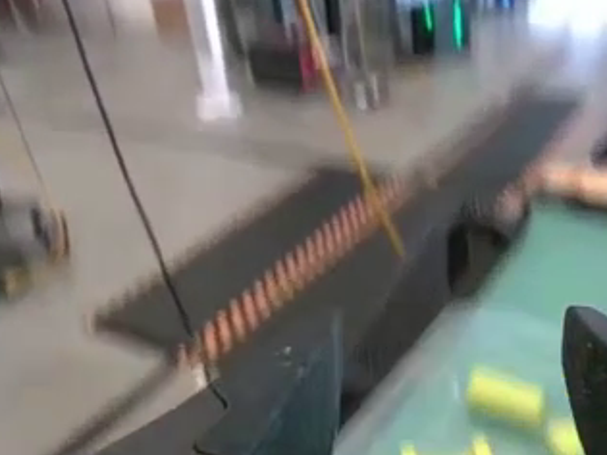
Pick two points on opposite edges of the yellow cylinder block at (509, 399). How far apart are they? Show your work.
Real span ≈ 6.1 cm
Endpoints: (468, 386), (543, 411)
Span in the image = sqrt((543 - 468)^2 + (411 - 386)^2) = 79 px
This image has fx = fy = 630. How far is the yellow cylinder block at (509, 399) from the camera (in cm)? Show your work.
Distance = focal length * real span / span in the image = 630 * 6.1 / 79 = 48.6 cm
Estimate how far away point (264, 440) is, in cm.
6.5
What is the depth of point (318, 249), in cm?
240.8
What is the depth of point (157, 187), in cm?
304.3
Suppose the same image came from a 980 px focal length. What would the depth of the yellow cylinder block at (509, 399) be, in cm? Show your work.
Distance = focal length * real span / span in the image = 980 * 6.1 / 79 = 75.7 cm
